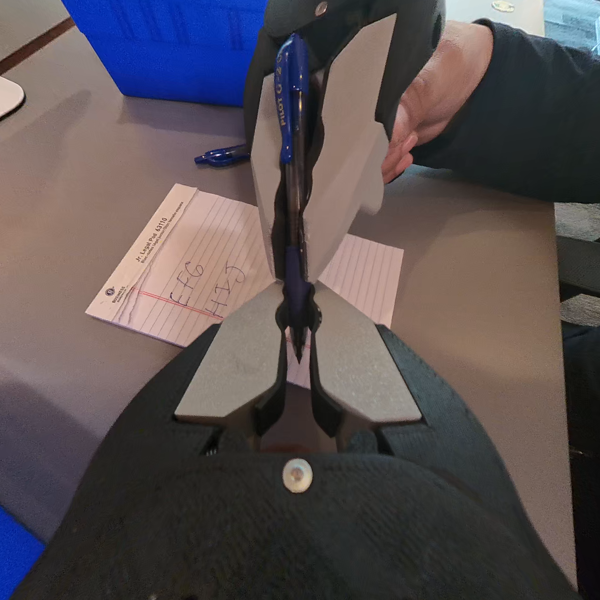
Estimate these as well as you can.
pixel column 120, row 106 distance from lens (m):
0.261
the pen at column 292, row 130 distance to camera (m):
0.103
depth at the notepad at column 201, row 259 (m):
0.195
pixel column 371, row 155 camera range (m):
0.096
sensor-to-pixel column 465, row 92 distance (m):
0.168
